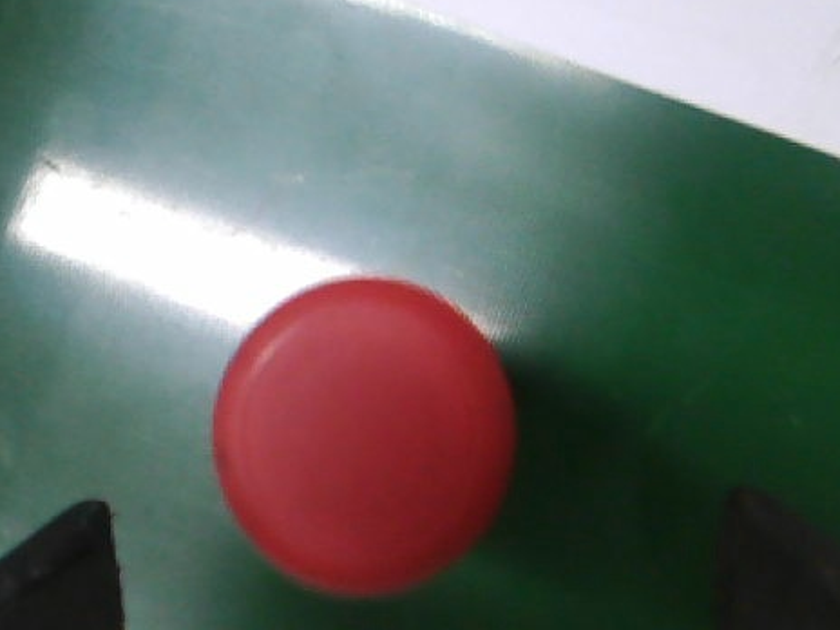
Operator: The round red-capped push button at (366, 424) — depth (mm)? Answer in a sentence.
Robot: The round red-capped push button at (366, 424) has a depth from the camera of 113 millimetres.
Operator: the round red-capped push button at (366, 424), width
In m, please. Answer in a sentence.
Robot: The width of the round red-capped push button at (366, 424) is 0.039 metres.
